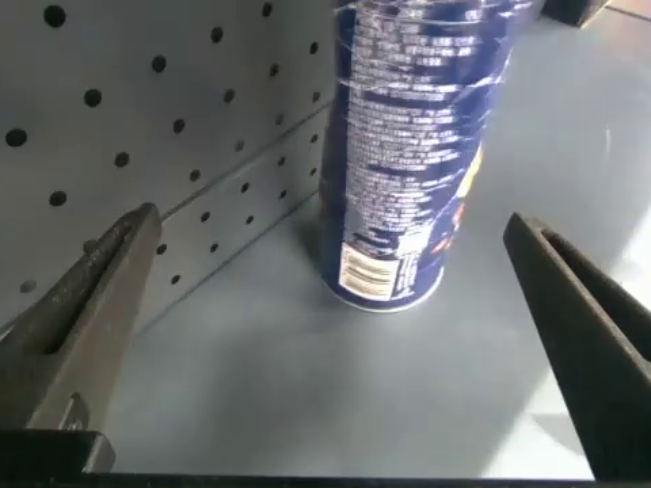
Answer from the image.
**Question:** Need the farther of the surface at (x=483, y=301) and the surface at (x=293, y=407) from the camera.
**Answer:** the surface at (x=483, y=301)

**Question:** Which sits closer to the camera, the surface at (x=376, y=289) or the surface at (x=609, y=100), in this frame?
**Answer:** the surface at (x=376, y=289)

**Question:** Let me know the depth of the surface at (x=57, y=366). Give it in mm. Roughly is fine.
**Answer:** 73 mm

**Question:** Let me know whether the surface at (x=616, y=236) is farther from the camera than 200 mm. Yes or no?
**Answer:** yes

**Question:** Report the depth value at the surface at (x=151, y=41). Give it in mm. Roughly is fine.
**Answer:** 137 mm

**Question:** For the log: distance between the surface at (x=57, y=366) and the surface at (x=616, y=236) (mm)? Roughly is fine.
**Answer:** 286 mm

